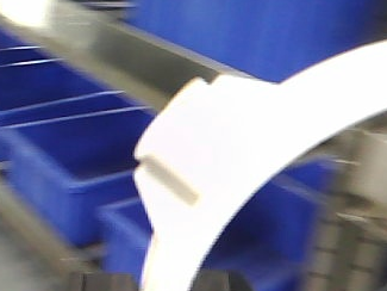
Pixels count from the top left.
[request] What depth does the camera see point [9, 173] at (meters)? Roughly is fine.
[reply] 1.46 meters
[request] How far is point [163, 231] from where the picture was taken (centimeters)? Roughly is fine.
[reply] 11 centimeters
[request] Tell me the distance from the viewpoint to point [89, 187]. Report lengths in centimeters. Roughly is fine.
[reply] 125 centimeters
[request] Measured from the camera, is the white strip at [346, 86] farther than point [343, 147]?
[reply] nope
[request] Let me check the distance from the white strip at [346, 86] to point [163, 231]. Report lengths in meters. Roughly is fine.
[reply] 0.04 meters
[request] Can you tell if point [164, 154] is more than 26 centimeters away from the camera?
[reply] nope
